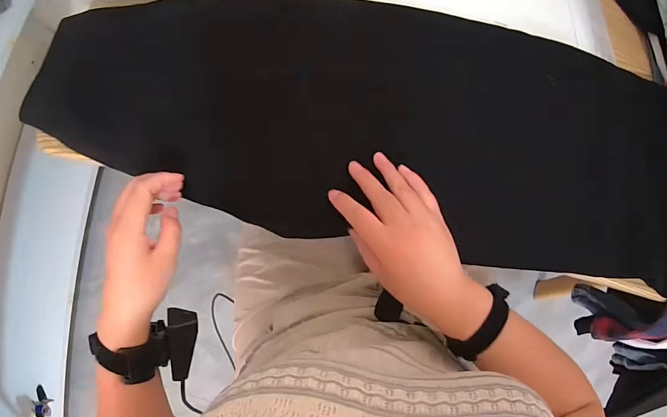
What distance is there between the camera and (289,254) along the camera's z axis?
0.556 metres

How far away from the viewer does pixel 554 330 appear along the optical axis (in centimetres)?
113.4

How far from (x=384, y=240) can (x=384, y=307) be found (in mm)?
147

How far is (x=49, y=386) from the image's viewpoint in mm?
886

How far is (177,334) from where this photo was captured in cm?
31.1

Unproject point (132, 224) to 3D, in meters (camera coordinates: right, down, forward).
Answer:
(-0.154, 0.011, 0.266)

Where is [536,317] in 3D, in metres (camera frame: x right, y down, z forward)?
(0.676, 0.336, 1.084)

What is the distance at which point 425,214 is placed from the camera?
1.074ft

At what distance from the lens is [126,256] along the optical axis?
26.5 cm

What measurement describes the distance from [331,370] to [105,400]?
8.49 inches

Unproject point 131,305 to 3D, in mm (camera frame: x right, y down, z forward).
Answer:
(-160, 78, 268)

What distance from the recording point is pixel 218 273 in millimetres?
1096

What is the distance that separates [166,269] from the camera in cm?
28.5

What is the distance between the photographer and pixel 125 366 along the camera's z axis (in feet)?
0.870

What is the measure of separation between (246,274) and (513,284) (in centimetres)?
81.9
